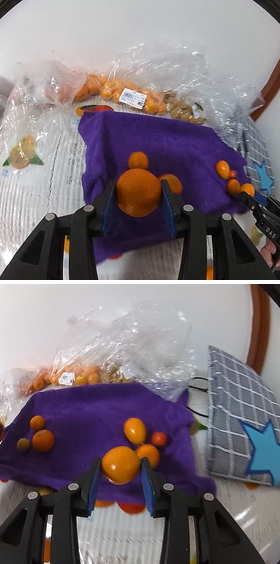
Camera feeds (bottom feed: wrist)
Question: For the purple cloth at 87,408 and the smooth orange citrus at 121,465, which is farther from the camera?
Answer: The purple cloth is further away.

Question: Width of the kumquat at 135,430 greater than 7cm? Reply YES or NO.
Answer: NO

Question: How far does the dull green fruit at 23,444 lie from the point of view of this shot? No need to be exact.
Answer: Estimated at 21cm.

Question: Give me the depth of the small red fruit at 158,438. No need to be exact.
Answer: I'd say 19cm.

